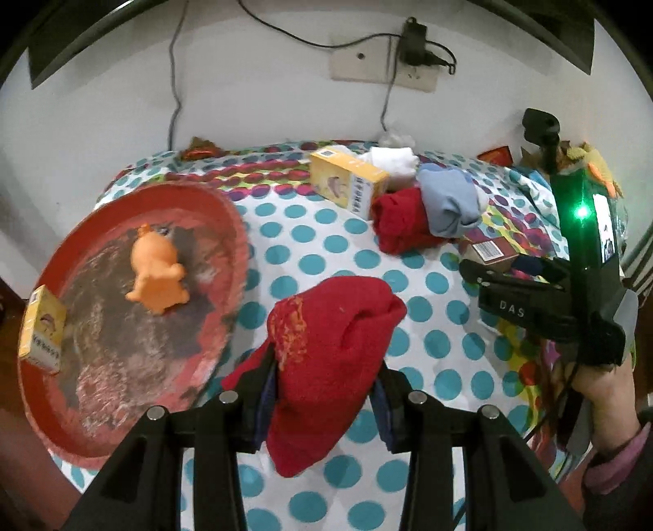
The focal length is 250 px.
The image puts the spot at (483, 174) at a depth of 348 mm.
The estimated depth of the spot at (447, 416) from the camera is 62 mm.
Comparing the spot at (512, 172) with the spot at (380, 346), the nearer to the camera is the spot at (380, 346).
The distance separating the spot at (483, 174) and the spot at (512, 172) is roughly 59 mm.
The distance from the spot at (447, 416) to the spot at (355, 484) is 107 mm.
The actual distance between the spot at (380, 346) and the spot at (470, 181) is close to 223 mm.
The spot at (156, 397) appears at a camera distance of 147 mm.
